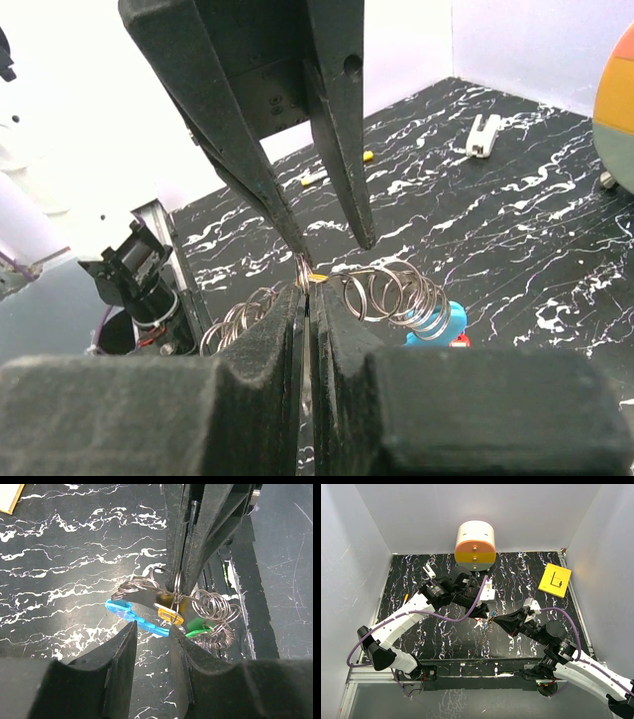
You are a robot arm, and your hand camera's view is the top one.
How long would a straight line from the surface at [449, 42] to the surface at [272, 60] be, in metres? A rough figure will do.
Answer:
0.87 m
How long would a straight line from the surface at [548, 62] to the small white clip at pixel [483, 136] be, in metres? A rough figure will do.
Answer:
0.21 m
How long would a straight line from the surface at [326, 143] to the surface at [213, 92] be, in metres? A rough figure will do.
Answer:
0.05 m
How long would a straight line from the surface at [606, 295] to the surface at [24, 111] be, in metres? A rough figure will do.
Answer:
0.61 m
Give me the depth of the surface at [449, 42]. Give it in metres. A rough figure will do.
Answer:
0.88 m
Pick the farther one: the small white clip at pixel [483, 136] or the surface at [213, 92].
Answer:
The small white clip at pixel [483, 136]
